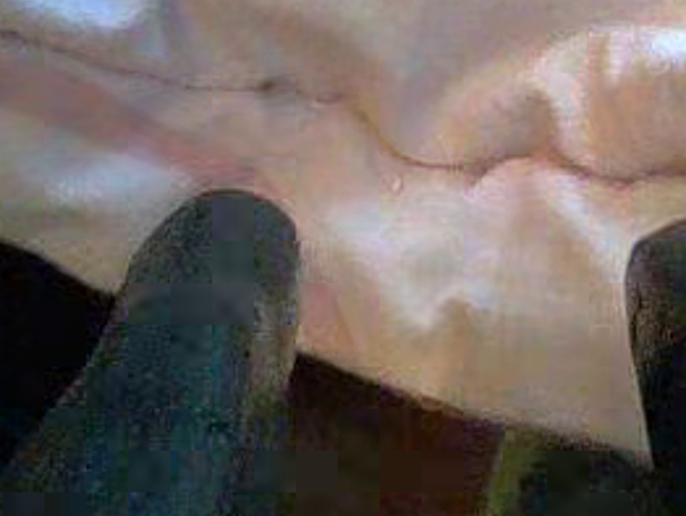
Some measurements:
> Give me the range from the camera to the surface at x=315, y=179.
It's roughly 21.3 centimeters from the lens.
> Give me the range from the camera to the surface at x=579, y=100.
It's roughly 18.6 centimeters from the lens.
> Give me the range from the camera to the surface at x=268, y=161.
It's roughly 21.5 centimeters from the lens.
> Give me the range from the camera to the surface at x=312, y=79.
It's roughly 20.6 centimeters from the lens.
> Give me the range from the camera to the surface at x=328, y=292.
It's roughly 21.5 centimeters from the lens.
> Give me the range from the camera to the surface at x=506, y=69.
It's roughly 19.0 centimeters from the lens.
